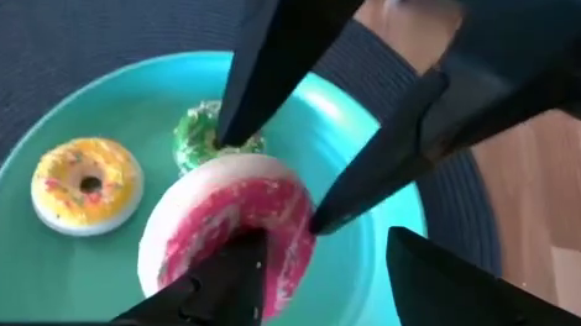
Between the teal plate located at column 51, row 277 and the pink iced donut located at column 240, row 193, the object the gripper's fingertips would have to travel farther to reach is the teal plate.
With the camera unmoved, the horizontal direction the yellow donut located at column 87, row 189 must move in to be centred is right.
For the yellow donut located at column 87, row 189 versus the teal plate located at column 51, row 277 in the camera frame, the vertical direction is up.
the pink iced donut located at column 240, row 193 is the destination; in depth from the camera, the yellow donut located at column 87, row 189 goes closer
